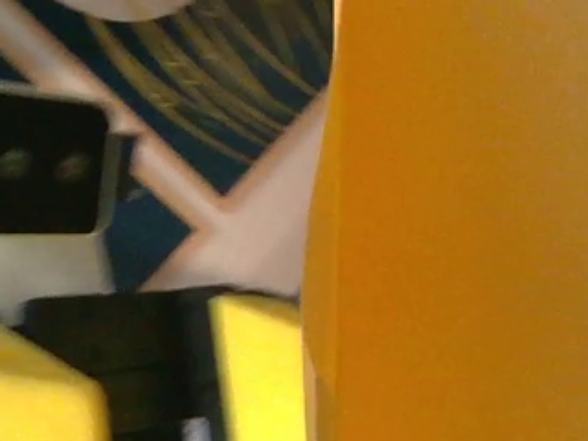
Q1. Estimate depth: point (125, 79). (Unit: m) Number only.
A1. 0.736

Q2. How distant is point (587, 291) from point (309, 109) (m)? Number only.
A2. 0.716

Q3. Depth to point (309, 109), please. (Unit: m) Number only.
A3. 0.802

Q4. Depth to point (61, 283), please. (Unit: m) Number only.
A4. 0.222

